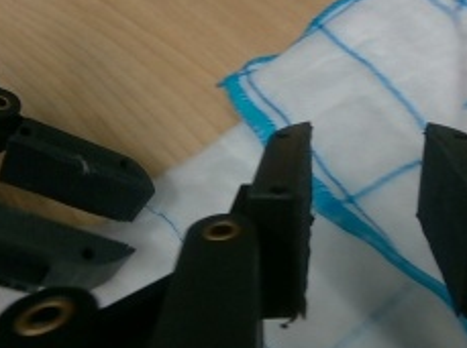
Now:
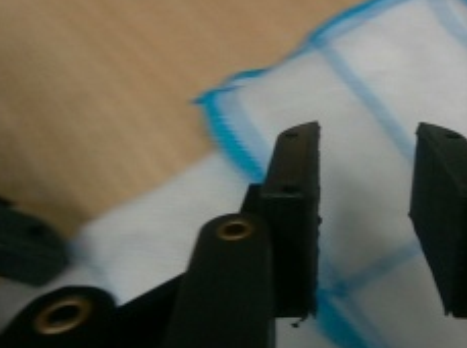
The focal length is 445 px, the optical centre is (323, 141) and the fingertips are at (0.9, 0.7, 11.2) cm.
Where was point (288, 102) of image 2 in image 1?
[297, 77]
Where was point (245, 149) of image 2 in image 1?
[264, 116]
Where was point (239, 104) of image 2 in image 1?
[256, 83]
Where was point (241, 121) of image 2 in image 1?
[259, 95]
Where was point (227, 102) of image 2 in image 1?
[246, 82]
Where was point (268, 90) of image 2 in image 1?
[279, 69]
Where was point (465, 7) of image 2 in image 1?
out of view
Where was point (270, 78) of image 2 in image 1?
[280, 59]
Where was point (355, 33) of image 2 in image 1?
[349, 14]
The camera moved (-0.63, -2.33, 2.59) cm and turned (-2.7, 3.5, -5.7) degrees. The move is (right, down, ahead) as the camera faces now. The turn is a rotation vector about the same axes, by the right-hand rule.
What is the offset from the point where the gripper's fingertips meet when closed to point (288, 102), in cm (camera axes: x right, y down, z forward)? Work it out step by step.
Same point in image 1: (297, 77)
Lens distortion: small
With the camera's turn undone = (297, 77) rotated by (2.7, -3.5, 5.7) degrees = (277, 51)
Parallax in y = 51 − 102 = -51 px
Pixels from centre = 51 − 141 = -90 px
Depth = (focal length × move down − pixels from centre × move ahead) / parallax = (445 × (-2.33) − (-90) × 2.59) / (-51) = (-1036.85 − (-233.1)) / (-51) = -803.75 / (-51) = 15.8 cm
Right of the camera = (x − centre x) × depth / focal length = (288 − 323) × 15.8 / 445 = -1.2 cm
Down from the camera = (y − centre y) × depth / focal length = (102 − 141) × 15.8 / 445 = -1.4 cm
Offset = (right, down, depth) − fingertips = (-1.2, -1.4, 15.8) − (0.9, 0.7, 11.2) = (-2.1, -2.1, 4.6) cm
Is that point where the fingertips would close? no
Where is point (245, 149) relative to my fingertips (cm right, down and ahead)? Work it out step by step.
Same point in image 1: (264, 116)
Lens distortion: small
With the camera's turn undone = (264, 116) rotated by (2.7, -3.5, 5.7) degrees = (240, 87)
Parallax in y = 87 − 149 = -62 px
Pixels from centre = 87 − 141 = -54 px
Depth = (focal length × move down − pixels from centre × move ahead) / parallax = (445 × (-2.33) − (-54) × 2.59) / (-62) = (-1036.85 − (-139.86)) / (-62) = -896.99 / (-62) = 14.5 cm
Right of the camera = (x − centre x) × depth / focal length = (245 − 323) × 14.5 / 445 = -2.5 cm
Down from the camera = (y − centre y) × depth / focal length = (149 − 141) × 14.5 / 445 = 0.3 cm
Offset = (right, down, depth) − fingertips = (-2.5, 0.3, 14.5) − (0.9, 0.7, 11.2) = (-3.4, -0.4, 3.3) cm
Is that point where the fingertips would close? no
